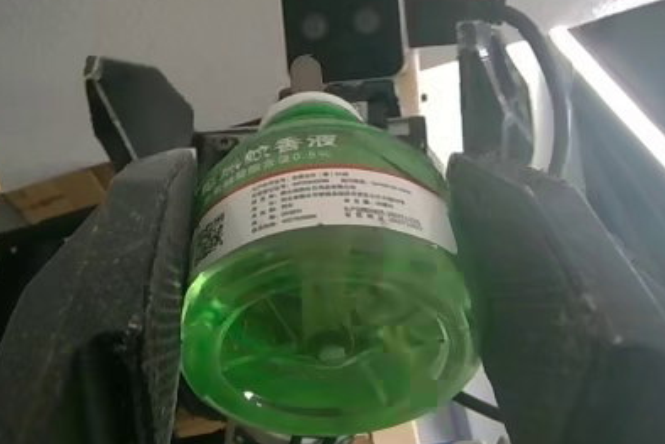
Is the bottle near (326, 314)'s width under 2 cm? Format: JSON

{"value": false}

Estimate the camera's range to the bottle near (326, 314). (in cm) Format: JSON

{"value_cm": 8.8}

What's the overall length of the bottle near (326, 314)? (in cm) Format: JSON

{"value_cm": 6.1}

